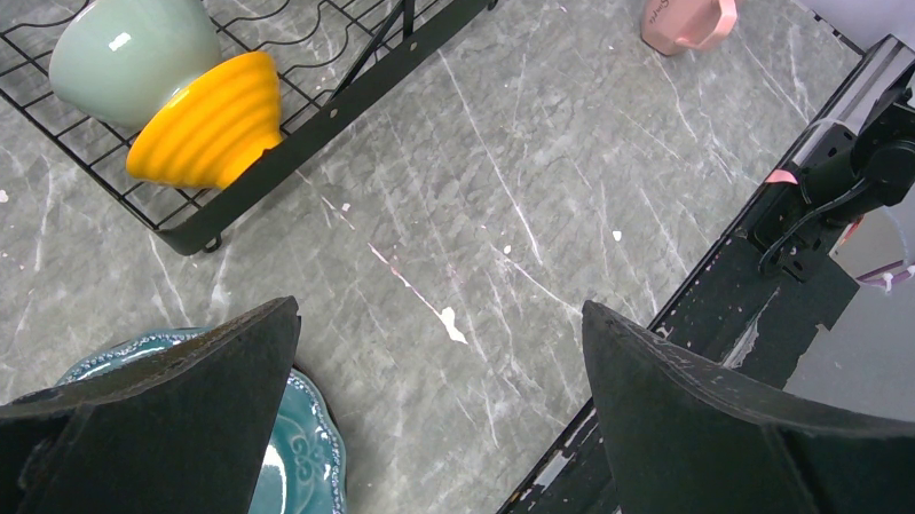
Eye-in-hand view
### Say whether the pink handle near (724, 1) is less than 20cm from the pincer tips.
No

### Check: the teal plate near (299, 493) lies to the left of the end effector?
Yes

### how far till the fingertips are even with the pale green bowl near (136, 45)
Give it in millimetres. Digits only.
216

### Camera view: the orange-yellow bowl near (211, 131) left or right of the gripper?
left

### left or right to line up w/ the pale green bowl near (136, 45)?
left

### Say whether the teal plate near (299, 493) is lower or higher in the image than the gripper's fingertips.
Lower

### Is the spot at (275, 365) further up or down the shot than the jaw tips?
Down

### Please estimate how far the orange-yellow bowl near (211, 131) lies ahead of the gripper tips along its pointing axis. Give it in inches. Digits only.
7.0

